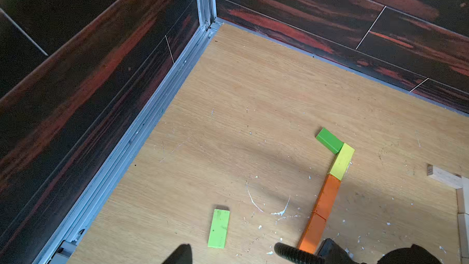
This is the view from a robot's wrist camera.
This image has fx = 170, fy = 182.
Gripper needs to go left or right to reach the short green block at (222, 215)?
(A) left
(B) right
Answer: A
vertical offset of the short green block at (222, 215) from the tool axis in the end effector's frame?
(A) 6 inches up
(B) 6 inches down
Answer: B
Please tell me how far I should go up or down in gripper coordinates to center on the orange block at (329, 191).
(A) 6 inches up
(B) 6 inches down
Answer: B
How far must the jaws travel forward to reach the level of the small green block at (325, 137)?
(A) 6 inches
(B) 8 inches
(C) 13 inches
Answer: C
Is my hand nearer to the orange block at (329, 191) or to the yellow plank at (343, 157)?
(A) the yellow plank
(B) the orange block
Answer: B
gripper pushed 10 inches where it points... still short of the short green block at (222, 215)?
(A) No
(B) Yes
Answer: A
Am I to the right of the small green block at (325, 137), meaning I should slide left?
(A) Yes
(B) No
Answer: B
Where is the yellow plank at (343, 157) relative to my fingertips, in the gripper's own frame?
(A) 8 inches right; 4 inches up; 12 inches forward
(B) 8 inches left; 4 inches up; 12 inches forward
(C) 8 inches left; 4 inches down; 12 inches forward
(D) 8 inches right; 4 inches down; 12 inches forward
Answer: D
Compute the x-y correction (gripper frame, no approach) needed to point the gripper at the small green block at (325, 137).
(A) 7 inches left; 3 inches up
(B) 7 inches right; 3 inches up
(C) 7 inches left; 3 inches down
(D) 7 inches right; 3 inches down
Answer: D
